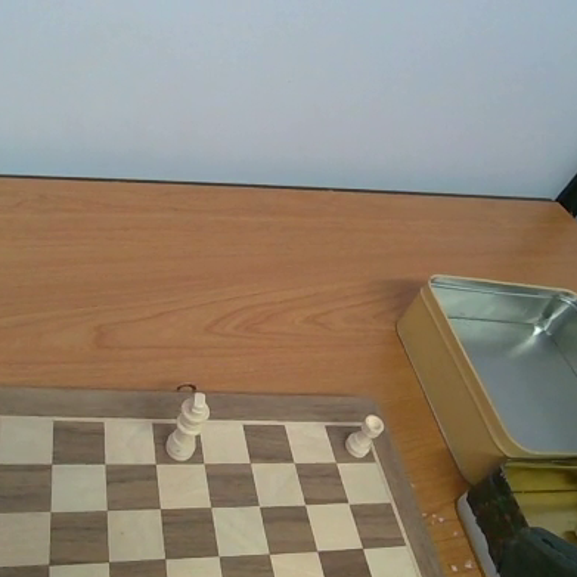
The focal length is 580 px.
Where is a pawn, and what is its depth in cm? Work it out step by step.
Position in the image: (372, 427)
Endpoints: (350, 453), (380, 419)
Size in pixels = sqrt((380 - 350)^2 + (453 - 419)^2) = 45 px
Real size ≈ 3.2 cm
Distance = focal length * real size / size in pixels = 580 * 3.2 / 45 = 41.2 cm
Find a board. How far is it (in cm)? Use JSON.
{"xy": [114, 554], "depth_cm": 31.0}
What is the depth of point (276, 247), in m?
0.568
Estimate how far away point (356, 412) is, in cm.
42.3
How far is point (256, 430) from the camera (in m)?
0.388
